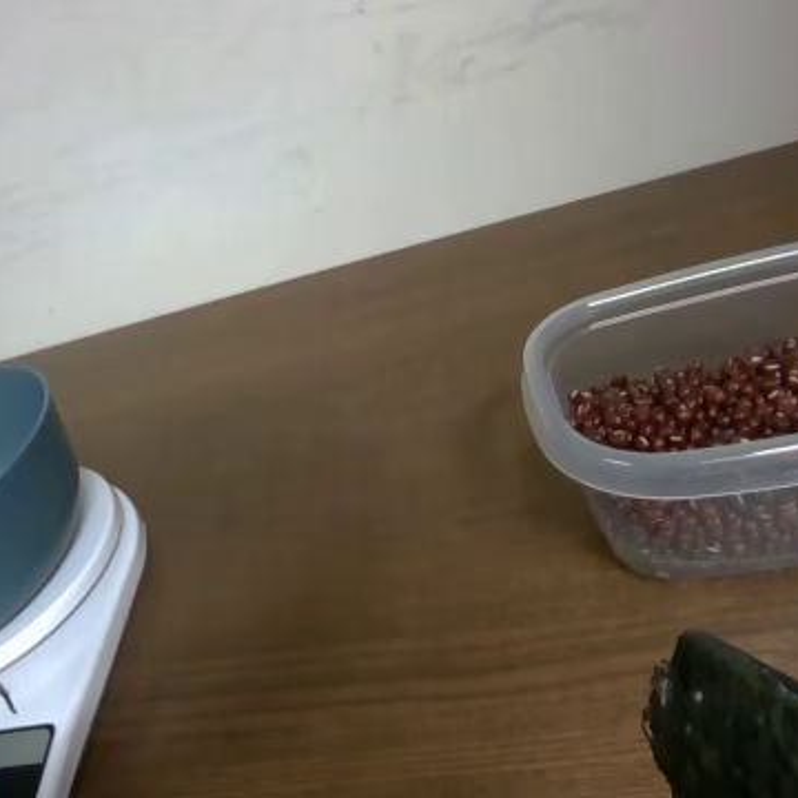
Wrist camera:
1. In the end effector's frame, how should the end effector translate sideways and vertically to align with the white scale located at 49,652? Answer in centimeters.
left 12.0; down 15.6
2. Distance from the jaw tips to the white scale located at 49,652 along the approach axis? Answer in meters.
0.162
